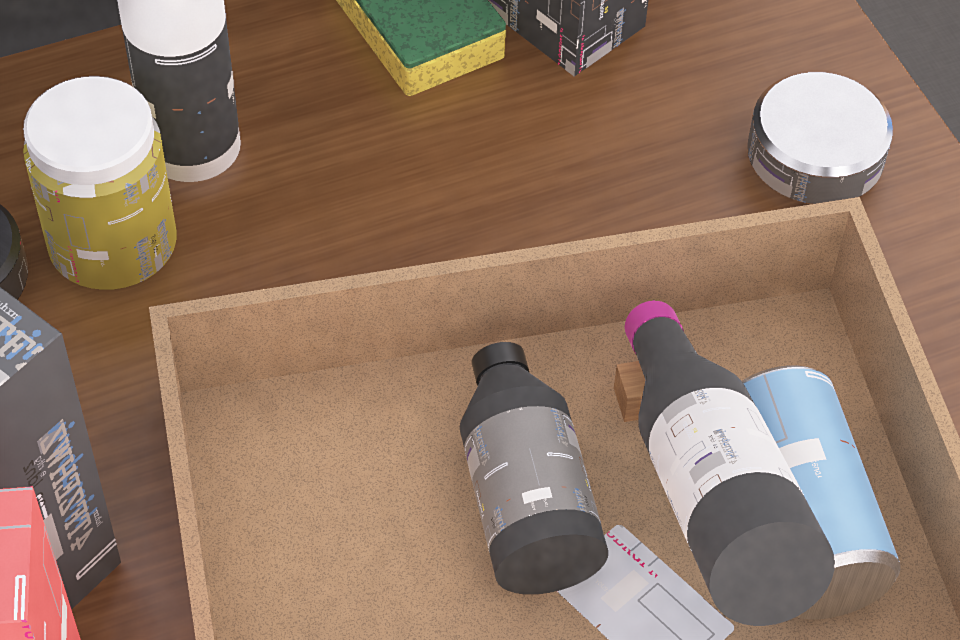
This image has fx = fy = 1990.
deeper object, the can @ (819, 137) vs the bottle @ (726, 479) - the can
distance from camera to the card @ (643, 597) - 105.1 cm
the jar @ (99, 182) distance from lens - 108.8 cm
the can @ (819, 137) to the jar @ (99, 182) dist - 42.9 cm
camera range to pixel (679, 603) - 104.9 cm
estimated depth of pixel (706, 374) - 101.4 cm
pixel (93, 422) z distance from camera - 111.3 cm
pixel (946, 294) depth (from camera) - 117.7 cm
